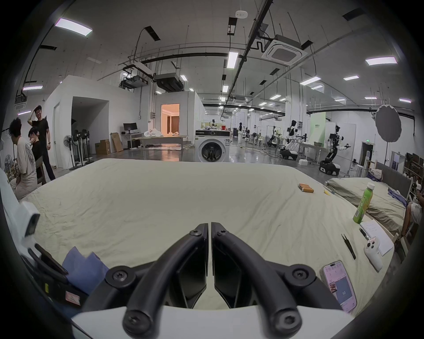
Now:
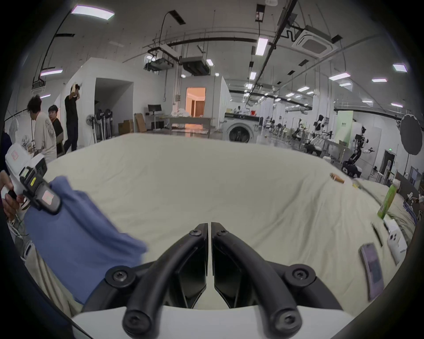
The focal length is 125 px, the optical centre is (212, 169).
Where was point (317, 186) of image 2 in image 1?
[278, 204]
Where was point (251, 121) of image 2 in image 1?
[222, 136]
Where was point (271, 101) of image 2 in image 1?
[245, 111]
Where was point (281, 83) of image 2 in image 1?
[254, 94]
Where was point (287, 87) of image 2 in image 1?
[260, 97]
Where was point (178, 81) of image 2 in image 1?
[153, 99]
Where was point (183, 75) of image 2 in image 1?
[157, 92]
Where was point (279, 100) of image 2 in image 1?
[253, 110]
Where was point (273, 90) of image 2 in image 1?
[246, 101]
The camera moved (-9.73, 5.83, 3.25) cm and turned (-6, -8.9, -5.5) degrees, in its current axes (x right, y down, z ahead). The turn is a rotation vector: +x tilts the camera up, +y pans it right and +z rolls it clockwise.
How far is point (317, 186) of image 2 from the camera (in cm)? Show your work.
Same point in image 1: (278, 204)
Lens distortion: too large to triangulate
Depth ≈ 39.5 cm
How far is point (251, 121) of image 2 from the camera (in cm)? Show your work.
Same point in image 1: (222, 136)
Lens distortion: too large to triangulate
Depth ≈ 188.4 cm
